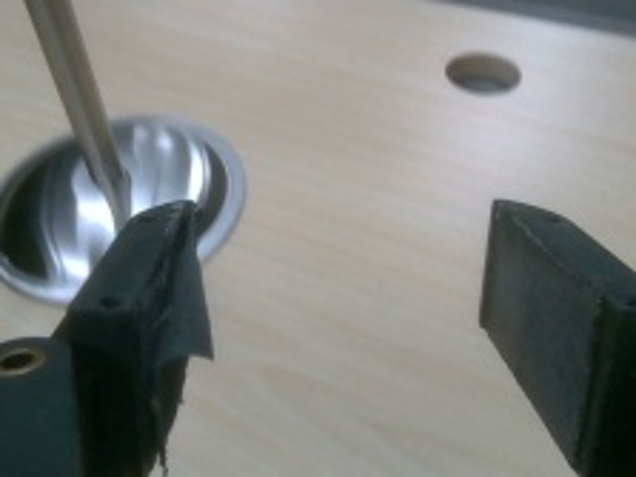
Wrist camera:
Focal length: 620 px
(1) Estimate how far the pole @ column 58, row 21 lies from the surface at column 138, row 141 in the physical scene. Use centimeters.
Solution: 12.0
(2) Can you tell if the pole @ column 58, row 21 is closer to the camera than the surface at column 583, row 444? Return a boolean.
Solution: false
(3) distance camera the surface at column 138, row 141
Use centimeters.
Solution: 36.6
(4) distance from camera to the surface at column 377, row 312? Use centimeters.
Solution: 29.5
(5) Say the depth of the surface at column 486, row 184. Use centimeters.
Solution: 34.3
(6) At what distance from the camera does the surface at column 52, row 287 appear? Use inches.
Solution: 12.0
